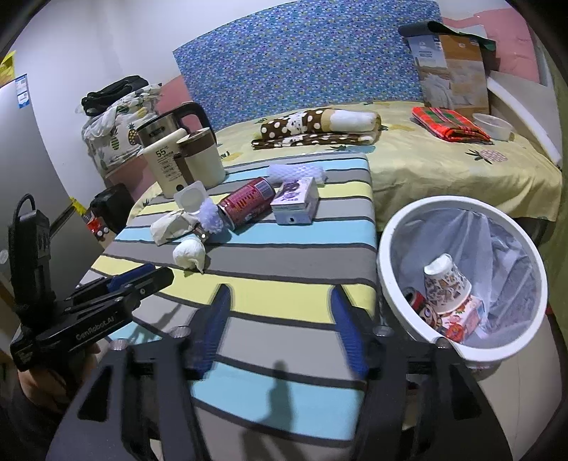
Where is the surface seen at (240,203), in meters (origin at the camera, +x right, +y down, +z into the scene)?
(-0.053, -0.046, 0.312)

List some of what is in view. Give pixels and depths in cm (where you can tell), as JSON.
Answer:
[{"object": "bin", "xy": [400, 305], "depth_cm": 16.5}, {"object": "printed paper cup", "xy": [447, 284], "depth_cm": 23.9}, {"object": "thin wrinkled plastic liner", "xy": [497, 255]}]

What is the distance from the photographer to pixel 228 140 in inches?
46.04

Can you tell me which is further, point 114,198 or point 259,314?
point 114,198

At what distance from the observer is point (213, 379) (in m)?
0.163

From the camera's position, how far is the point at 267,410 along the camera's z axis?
0.133 meters

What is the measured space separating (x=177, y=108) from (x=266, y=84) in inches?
42.52

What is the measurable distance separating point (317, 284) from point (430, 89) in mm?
1397

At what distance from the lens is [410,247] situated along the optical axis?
0.905ft

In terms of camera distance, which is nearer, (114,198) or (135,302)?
(135,302)

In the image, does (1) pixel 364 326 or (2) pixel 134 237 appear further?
(2) pixel 134 237

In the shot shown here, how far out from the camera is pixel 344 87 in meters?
1.141

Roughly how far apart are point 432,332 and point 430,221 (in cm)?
19.1

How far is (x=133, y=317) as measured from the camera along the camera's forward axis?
0.797ft

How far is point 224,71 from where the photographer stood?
1.212m

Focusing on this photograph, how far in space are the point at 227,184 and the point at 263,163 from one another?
0.112 metres

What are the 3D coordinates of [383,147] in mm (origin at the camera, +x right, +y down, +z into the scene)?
(343, -284, 610)

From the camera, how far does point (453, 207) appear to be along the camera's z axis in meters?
0.245
